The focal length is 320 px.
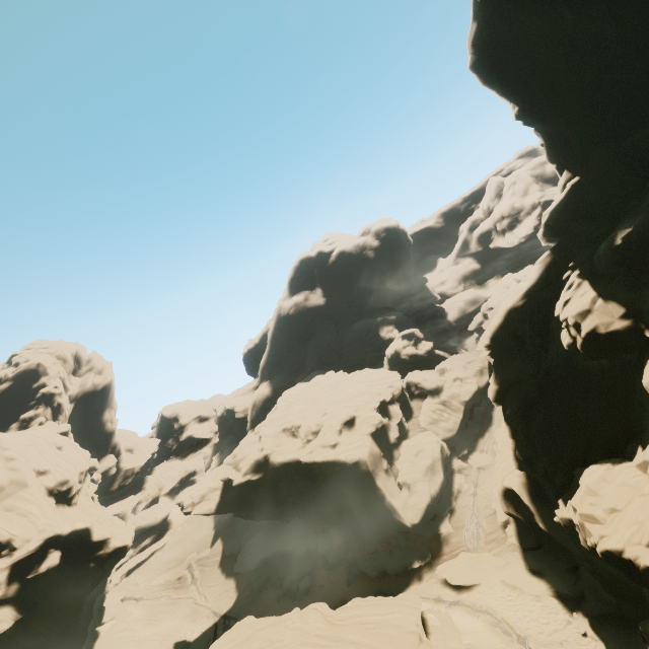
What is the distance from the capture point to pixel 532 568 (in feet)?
82.6

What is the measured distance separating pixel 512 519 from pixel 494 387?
14304mm

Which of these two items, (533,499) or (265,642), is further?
(533,499)

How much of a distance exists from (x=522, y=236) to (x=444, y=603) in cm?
6652

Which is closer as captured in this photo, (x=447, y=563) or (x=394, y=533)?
(x=447, y=563)

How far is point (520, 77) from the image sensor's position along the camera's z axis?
58.5ft

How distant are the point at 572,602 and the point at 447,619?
8427 mm

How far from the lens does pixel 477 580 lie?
26891mm

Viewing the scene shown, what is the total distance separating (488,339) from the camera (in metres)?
24.9

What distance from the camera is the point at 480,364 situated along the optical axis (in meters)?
50.0

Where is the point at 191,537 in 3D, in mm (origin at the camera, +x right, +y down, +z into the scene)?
(-26480, 42388, 64438)

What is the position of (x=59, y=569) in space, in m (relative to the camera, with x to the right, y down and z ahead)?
(-27.15, 25.07, 33.22)

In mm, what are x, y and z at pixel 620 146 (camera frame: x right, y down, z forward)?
(14461, -8706, 15875)

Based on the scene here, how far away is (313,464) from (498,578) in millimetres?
21075

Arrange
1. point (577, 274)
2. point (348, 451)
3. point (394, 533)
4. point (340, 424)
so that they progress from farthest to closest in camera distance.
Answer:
1. point (340, 424)
2. point (348, 451)
3. point (394, 533)
4. point (577, 274)

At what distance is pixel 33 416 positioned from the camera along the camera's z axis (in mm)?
56312

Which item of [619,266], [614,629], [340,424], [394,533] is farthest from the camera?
[340,424]

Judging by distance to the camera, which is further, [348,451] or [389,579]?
[348,451]

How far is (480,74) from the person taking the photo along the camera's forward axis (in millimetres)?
20328

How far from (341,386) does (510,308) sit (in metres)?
35.7

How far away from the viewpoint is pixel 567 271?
19.5 m

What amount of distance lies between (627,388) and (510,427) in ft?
31.1

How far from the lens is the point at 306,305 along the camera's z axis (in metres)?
77.4
